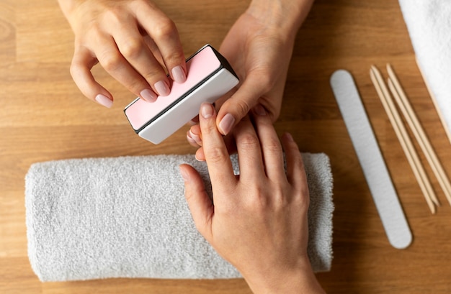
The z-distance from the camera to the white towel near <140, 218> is 55 cm.
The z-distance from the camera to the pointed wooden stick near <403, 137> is 62 cm.
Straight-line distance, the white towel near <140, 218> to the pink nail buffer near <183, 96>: 12 cm.
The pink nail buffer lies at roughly 50 cm from the camera.
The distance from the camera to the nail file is 61 cm.
